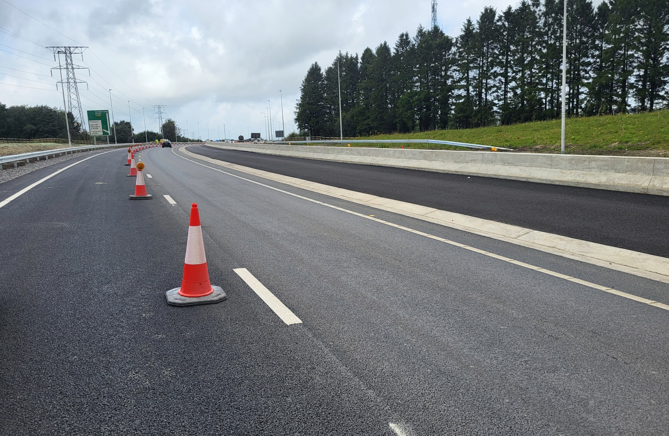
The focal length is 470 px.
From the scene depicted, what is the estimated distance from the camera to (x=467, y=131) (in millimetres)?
42750

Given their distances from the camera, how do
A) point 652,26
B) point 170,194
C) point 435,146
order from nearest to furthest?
point 170,194 < point 435,146 < point 652,26

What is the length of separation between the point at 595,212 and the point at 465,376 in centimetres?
774

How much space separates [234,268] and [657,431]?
4754mm

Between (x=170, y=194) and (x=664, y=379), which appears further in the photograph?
(x=170, y=194)

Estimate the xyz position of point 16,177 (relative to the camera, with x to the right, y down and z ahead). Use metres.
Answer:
(-12.99, -1.67, 19.11)

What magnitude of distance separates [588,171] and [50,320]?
1310 centimetres

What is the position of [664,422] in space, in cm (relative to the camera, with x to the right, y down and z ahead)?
(194, 120, 275)

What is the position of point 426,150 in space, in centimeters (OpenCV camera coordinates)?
(393, -288, 2002)

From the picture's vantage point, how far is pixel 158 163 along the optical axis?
31.1 meters

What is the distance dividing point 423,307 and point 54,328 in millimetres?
3449

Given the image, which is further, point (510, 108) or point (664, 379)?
point (510, 108)

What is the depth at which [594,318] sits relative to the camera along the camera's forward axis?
4.40 meters

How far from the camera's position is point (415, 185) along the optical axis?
15.1 m

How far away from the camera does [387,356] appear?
3.64 m

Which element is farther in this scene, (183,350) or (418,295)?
(418,295)

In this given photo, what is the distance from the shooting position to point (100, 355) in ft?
12.0

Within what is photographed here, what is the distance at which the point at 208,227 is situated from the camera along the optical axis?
8.91m

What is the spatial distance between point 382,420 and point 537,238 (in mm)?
6081

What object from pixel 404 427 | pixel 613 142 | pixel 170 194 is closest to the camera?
pixel 404 427

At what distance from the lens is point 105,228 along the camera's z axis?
8.82 meters

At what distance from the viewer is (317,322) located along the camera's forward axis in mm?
4340

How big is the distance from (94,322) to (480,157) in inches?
594
